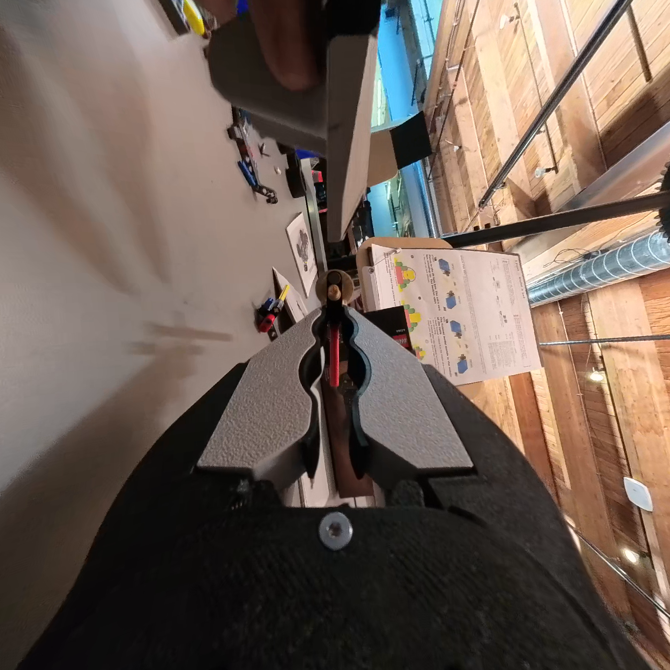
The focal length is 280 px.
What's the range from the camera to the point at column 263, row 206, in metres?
0.30 metres

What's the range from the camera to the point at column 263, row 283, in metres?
0.26 metres

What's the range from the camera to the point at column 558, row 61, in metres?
3.05 metres

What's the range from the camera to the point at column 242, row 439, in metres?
0.07 metres

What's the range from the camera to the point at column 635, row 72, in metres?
2.49 metres

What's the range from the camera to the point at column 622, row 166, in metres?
1.67 metres

